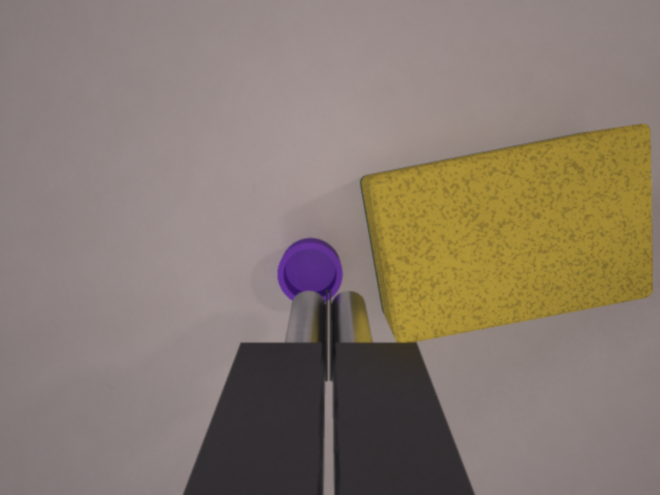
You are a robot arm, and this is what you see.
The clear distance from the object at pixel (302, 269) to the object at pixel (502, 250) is 1.6 centimetres.
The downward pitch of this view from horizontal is 78 degrees.
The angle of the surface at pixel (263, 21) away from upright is 90 degrees.
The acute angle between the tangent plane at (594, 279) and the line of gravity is 90 degrees.
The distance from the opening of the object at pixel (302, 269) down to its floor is 1.1 centimetres.
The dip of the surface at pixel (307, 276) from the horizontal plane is 0 degrees.
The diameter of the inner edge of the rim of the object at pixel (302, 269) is 2.5 centimetres.
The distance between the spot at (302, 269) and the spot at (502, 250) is 9.1 centimetres.
